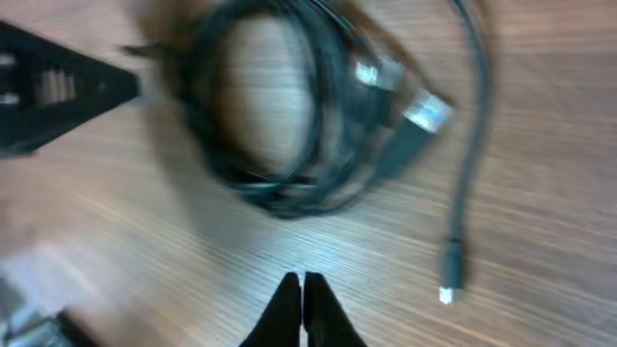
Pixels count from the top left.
the coil at (x=318, y=126)–the surface at (x=384, y=212) distance - 5cm
less depth (the surface at (x=552, y=106) vs the coil at (x=318, y=126)) - The surface at (x=552, y=106)
depth order the surface at (x=384, y=212) vs the surface at (x=511, y=97) - farther - The surface at (x=384, y=212)
Euclidean distance the surface at (x=511, y=97) to the surface at (x=66, y=70) - 23cm
the surface at (x=451, y=229) z distance from camera - 14cm
spatial distance the surface at (x=552, y=106) to the surface at (x=353, y=134) - 8cm
range the surface at (x=451, y=229) to the surface at (x=266, y=78) - 12cm
the surface at (x=353, y=134) distance from viewpoint - 15cm
